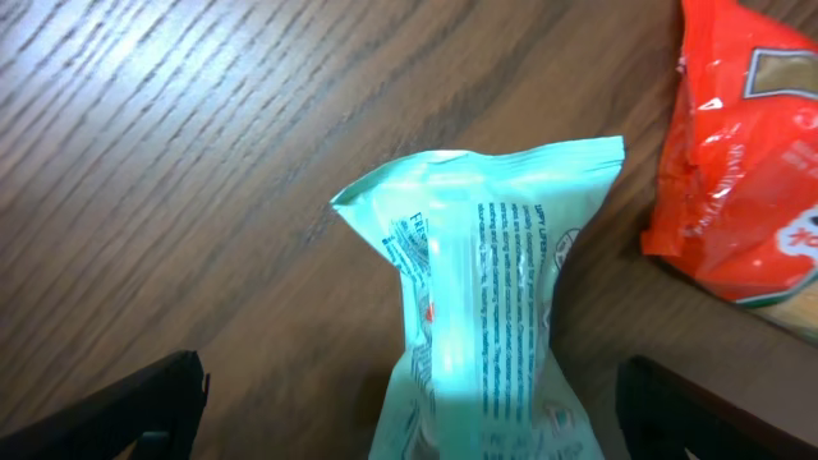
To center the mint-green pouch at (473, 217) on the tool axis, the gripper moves 1.7 centimeters right and 2.6 centimeters up.
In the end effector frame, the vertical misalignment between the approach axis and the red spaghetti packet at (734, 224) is 1.8 centimeters up.
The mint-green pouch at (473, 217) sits 4.4 centimeters from the gripper's fingertips.
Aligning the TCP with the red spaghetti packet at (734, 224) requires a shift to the right.
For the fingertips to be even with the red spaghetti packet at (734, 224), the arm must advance 4.5 centimeters.
